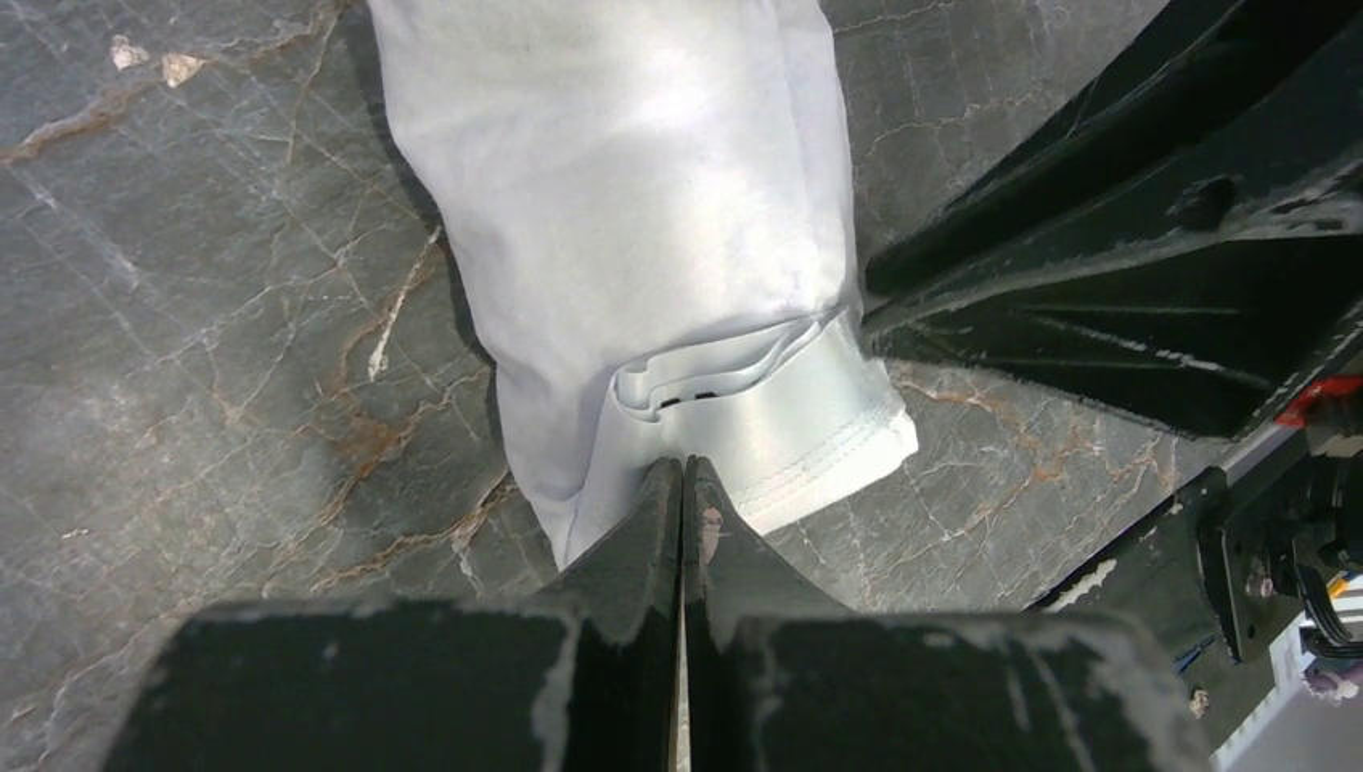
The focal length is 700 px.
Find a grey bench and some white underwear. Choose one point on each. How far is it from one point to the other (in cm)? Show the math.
Grey bench: at (209, 370), depth ≈ 12.5 cm
White underwear: at (627, 209), depth ≈ 13.5 cm
Offset across the image ≈ 8.1 cm
Depth offset = 13.5 − 12.5 = 1.0 cm
Straight-line distance = √(offset across the image² + depth offset²) = √(8.1² + 1.0²) = 8.2 cm
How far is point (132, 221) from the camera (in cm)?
11.9
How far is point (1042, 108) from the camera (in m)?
0.22
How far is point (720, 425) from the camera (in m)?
0.14
